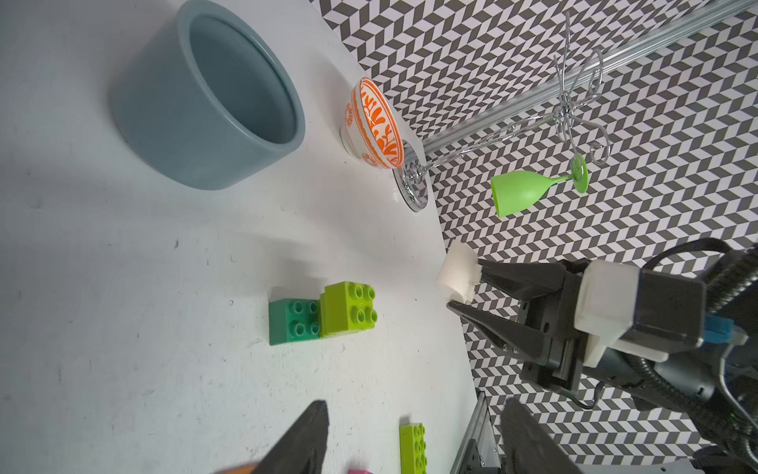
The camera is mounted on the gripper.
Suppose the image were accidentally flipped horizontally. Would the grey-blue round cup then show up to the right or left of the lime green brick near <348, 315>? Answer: right
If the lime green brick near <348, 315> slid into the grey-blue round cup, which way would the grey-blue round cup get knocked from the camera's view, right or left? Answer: left
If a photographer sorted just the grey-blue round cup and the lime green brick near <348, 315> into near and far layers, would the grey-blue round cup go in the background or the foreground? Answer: the foreground
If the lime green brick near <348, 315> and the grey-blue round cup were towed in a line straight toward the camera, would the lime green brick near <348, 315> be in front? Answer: no
